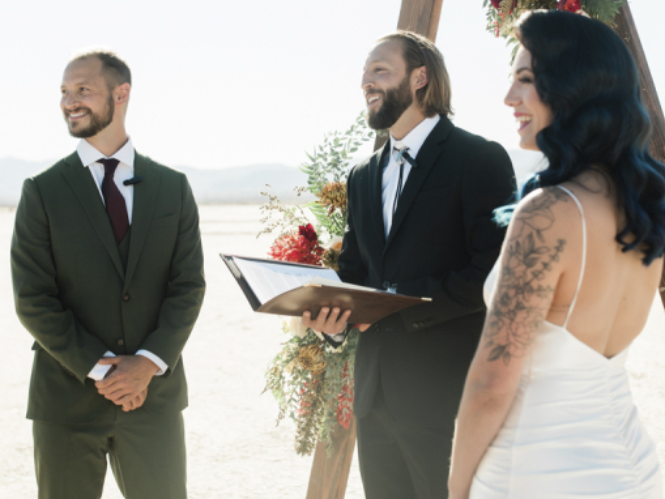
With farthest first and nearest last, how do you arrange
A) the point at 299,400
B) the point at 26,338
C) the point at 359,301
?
1. the point at 26,338
2. the point at 299,400
3. the point at 359,301

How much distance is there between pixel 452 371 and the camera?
9.55 ft

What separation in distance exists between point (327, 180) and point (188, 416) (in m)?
4.31

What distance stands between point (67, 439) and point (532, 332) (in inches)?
83.1

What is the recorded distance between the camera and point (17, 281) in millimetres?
3139

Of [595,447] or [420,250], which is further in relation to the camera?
[420,250]

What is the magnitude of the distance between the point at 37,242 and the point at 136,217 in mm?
411

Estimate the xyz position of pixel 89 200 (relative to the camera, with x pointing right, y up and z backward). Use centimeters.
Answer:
(-103, 21, -322)

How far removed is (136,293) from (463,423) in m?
1.72

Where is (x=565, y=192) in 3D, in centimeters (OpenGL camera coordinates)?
(59, 14, -190)

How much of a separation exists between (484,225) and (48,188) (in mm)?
1806

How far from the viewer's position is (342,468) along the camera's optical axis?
12.4 feet

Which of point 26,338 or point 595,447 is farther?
point 26,338

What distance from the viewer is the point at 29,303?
10.1 feet

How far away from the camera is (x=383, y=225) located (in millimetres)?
3174

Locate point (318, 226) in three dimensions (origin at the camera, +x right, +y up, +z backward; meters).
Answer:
(-0.07, 0.12, -3.91)

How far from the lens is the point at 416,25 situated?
146 inches

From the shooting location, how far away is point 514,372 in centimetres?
196

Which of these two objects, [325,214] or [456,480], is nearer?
[456,480]

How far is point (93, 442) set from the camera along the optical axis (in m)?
3.20

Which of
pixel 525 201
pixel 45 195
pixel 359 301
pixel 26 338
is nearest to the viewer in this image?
pixel 525 201

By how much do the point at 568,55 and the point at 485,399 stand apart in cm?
95

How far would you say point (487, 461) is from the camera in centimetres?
206
